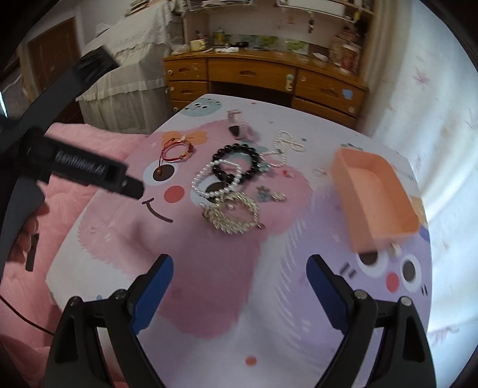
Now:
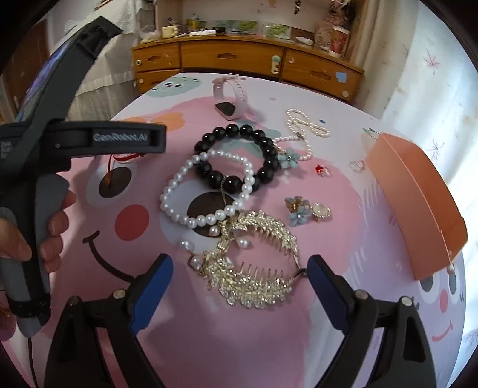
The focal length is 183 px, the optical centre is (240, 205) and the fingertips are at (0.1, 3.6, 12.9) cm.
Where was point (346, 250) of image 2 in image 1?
[290, 219]
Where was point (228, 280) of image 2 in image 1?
[219, 220]
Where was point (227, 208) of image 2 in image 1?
[225, 188]
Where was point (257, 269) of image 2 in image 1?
[234, 217]
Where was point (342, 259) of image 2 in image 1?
[286, 224]
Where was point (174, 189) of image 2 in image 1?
[198, 178]
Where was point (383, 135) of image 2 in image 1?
[339, 150]
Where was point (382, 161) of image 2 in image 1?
[337, 168]
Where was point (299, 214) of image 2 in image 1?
[263, 196]
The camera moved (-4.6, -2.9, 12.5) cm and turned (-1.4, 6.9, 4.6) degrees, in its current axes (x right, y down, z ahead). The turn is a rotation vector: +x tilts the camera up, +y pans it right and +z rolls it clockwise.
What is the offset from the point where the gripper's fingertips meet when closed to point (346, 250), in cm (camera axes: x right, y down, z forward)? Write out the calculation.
Match in image 1: (290, 219)
Lens distortion: too large to triangulate
Depth by eye ≈ 12.9 cm
Right of the camera ≈ 8.7 cm
Down from the camera ≈ 3.7 cm
From the fingertips = (right, down, depth) - fingertips = (8.7, 3.7, 12.9) - (0.1, 3.6, 12.9) = (8.6, 0.1, 0.0) cm
If I closed now, would that point be between the fingertips? no
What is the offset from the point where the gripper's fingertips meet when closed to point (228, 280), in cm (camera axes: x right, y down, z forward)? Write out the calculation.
Match in image 1: (219, 220)
Lens distortion: too large to triangulate
Depth by eye ≈ 11.3 cm
Right of the camera ≈ -0.8 cm
Down from the camera ≈ 4.9 cm
From the fingertips = (right, down, depth) - fingertips = (-0.8, 4.9, 11.3) - (0.1, 3.6, 12.9) = (-0.9, 1.3, -1.6) cm
If I closed now, would that point be between the fingertips? yes
